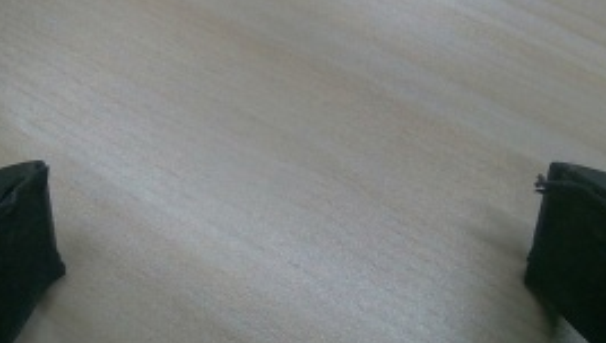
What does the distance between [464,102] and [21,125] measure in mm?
103

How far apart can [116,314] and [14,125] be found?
0.163ft

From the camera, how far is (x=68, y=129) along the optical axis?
10.5cm

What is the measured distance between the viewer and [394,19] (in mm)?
128

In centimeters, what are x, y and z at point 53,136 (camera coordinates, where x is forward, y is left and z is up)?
(10.4, 5.6, 0.8)

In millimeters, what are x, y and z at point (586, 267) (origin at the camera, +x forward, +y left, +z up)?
(79, -42, -14)

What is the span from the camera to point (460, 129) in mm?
117

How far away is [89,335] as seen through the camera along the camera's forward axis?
89 mm

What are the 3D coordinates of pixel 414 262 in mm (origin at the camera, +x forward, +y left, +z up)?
(103, -22, -18)

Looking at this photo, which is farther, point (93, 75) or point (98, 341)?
point (93, 75)

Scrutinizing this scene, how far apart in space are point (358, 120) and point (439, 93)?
21 mm

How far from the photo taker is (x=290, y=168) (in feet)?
0.354

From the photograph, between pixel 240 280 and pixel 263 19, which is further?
pixel 263 19

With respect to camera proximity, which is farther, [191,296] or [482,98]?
[482,98]

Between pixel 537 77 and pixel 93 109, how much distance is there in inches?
4.18

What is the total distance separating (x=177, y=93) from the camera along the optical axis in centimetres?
11.2

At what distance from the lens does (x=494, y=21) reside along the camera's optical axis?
0.429ft

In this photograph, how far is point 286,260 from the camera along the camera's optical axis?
10.0 cm

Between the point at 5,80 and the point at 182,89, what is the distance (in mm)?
42

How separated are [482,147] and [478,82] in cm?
1.8

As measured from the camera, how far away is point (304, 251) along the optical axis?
0.101 m
